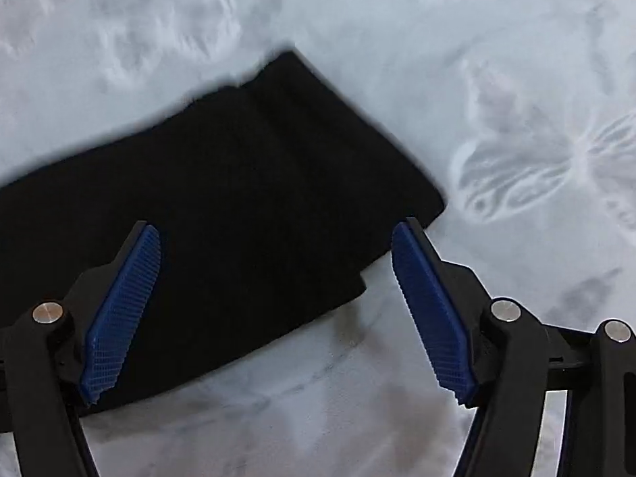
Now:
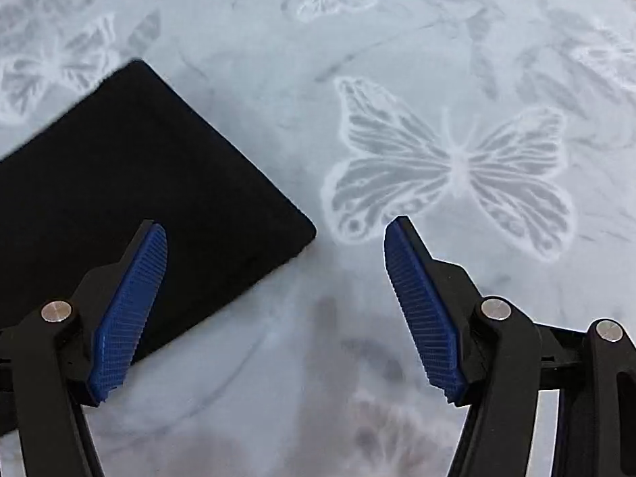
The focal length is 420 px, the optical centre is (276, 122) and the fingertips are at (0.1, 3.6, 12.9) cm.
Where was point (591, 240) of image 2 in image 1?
out of view
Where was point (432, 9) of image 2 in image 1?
[550, 2]
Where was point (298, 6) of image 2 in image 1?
out of view
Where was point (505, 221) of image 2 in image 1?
[619, 213]
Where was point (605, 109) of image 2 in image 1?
out of view
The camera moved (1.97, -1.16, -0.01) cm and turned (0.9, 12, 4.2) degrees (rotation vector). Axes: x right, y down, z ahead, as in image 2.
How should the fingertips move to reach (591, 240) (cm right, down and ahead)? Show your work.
Match in image 1: out of view, so can't triangulate
Estimated depth ≈ 14.6 cm
Right of the camera ≈ 14.4 cm
Down from the camera ≈ 5.4 cm
Offset = (right, down, depth) - fingertips = (14.4, 5.4, 14.6) - (0.1, 3.6, 12.9) = (14.3, 1.8, 1.7) cm
Between the fingers? no
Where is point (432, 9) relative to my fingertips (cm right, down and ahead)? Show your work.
Match in image 1: (550, 2)
Lens distortion: too large to triangulate
Estimated depth ≈ 25.5 cm
Right of the camera ≈ 10.3 cm
Down from the camera ≈ -7.4 cm
Offset = (right, down, depth) - fingertips = (10.3, -7.4, 25.5) - (0.1, 3.6, 12.9) = (10.2, -11.0, 12.6) cm
Between the fingers? no
